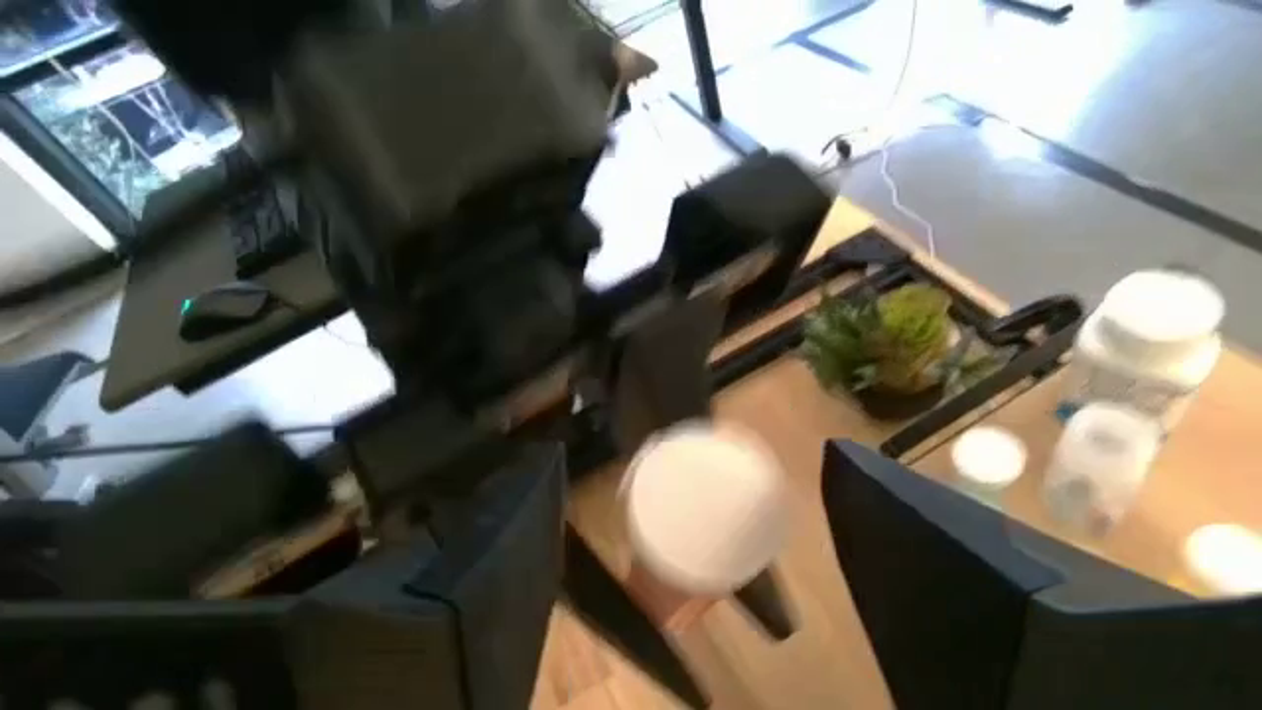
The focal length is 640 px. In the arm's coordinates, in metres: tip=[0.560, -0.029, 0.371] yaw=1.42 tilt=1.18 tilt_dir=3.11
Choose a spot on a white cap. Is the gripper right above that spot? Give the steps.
White cap: pixel (734, 482)
Going straight down, the gripper lands at: (705, 466)
Offset right in the image ~ 0.005 m
Offset up in the image ~ -0.004 m
Image right, in the arm's axes = (cos(yaw), sin(yaw)) = (cos(1.42), sin(1.42)) = (0.150, 0.989)
Image up, in the arm's axes = (-sin(yaw), cos(yaw)) = (-0.989, 0.150)
Move = offset right * image right + offset up * image up = 0.005 * (0.150, 0.989) + (-0.004) * (-0.989, 0.150) = (0.005, 0.004) m
Goal = tip + move = (0.560, -0.029) + (0.005, 0.004) = (0.565, -0.025) m
Distance to move = sqrt(0.005**2 + 0.004**2) = 0.006 m
Lined up (within 0.02 m)? 0.006 < 0.02, so yes
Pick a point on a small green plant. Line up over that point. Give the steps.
Small green plant: pixel (882, 346)
Going straight down, the gripper lands at: (705, 466)
Offset right in the image ~ 0.096 m
Offset up in the image ~ 0.275 m
Image right, in the arm's axes = (cos(yaw), sin(yaw)) = (cos(1.42), sin(1.42)) = (0.150, 0.989)
Image up, in the arm's axes = (-sin(yaw), cos(yaw)) = (-0.989, 0.150)
Move = offset right * image right + offset up * image up = 0.096 * (0.150, 0.989) + 0.275 * (-0.989, 0.150) = (-0.258, 0.136) m
Goal = tip + move = (0.560, -0.029) + (-0.258, 0.136) = (0.302, 0.107) m
Distance to move = sqrt((-0.258)**2 + 0.136**2) = 0.292 m
Lined up before the move (within 0.02 m)? 0.292 >= 0.02, so no
